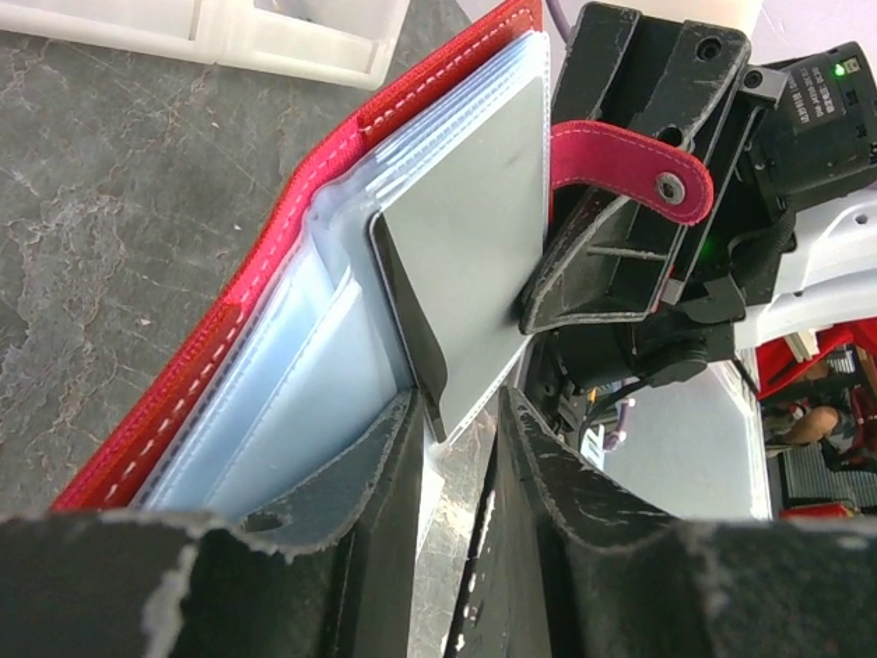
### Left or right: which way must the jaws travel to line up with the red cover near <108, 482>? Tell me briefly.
I'd say left.

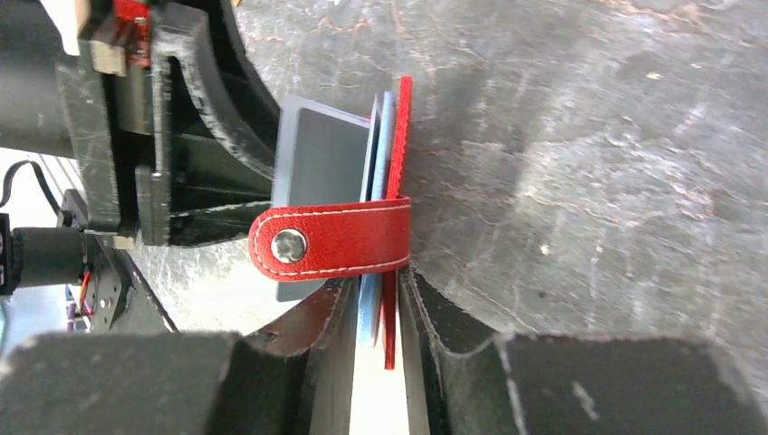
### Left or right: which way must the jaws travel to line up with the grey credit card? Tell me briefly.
I'd say left.

